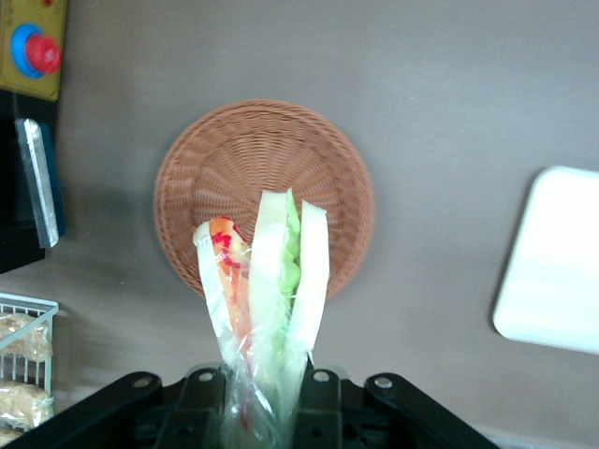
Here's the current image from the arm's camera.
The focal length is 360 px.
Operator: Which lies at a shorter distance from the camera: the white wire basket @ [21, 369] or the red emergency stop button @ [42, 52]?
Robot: red emergency stop button
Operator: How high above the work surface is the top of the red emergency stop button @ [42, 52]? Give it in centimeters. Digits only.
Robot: 7.7
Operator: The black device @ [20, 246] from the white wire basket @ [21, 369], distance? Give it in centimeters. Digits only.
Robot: 25.6
